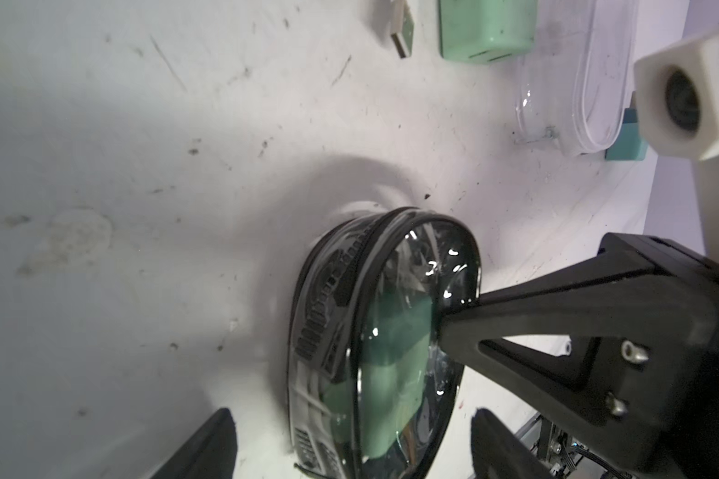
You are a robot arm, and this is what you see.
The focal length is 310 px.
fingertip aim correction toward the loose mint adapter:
49 mm to the right, then 108 mm up.
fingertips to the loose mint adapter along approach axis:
80 mm.
